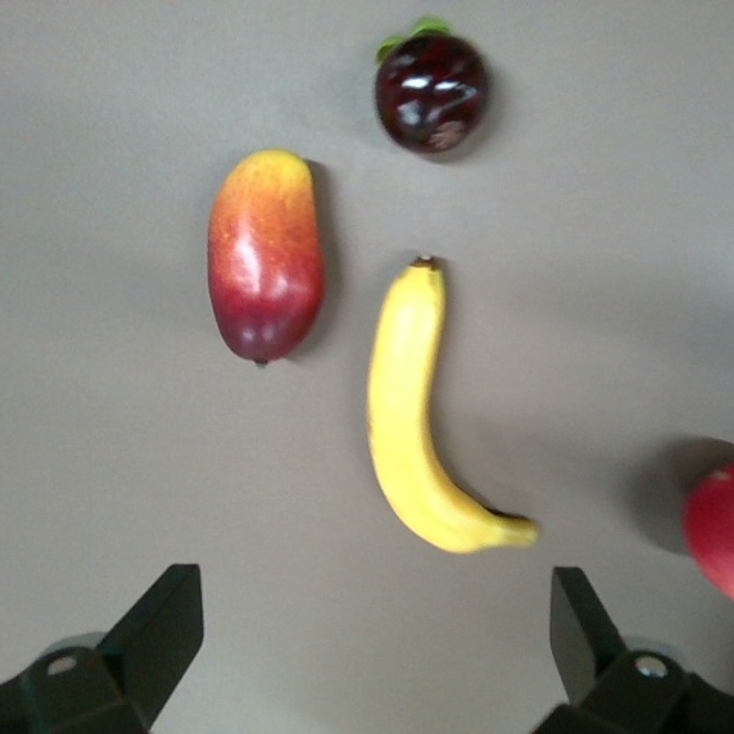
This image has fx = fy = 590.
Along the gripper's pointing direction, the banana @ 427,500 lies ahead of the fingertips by 19.6 centimeters.
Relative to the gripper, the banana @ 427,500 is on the right.
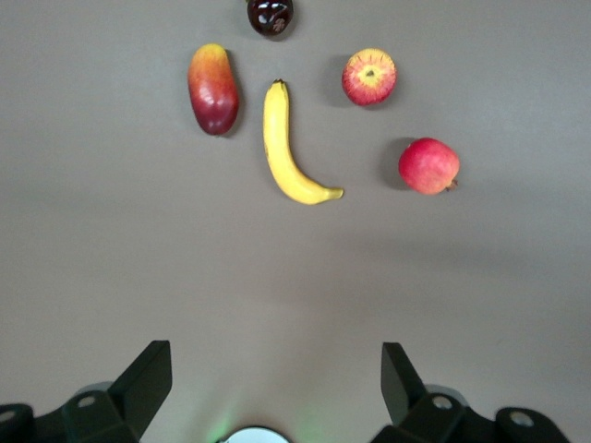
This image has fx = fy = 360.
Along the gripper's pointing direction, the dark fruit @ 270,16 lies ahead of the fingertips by 32.2 centimeters.
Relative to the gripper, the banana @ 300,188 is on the right.
